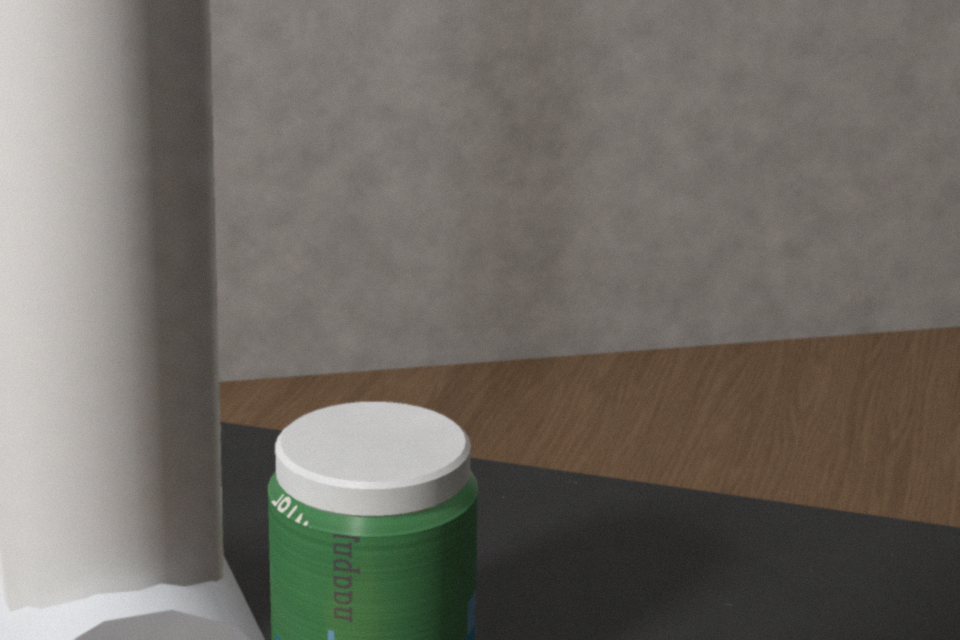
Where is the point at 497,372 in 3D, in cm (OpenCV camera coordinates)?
(2.9, 8.8, 339.3)

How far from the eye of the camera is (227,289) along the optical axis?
3.279 m

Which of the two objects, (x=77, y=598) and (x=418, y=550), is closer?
(x=77, y=598)

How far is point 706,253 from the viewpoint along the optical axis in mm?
3452

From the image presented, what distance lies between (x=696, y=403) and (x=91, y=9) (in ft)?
9.441

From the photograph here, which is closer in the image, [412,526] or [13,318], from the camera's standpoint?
[13,318]

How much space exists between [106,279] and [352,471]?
0.287 metres

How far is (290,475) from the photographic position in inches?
30.01

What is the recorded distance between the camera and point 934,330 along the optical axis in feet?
11.816

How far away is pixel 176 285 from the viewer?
49.0cm

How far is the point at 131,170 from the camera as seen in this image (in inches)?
18.61

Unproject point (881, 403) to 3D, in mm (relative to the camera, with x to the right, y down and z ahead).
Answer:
(656, 136, 3306)

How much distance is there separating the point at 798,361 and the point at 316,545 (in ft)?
9.085

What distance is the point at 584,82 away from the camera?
3285 mm

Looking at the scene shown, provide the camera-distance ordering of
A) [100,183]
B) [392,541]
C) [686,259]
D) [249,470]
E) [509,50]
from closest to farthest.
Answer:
1. [100,183]
2. [392,541]
3. [249,470]
4. [509,50]
5. [686,259]

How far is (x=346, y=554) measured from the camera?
75.5cm

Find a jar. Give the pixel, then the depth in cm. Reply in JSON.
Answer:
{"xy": [373, 526], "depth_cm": 75.3}

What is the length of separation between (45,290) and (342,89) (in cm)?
274.1
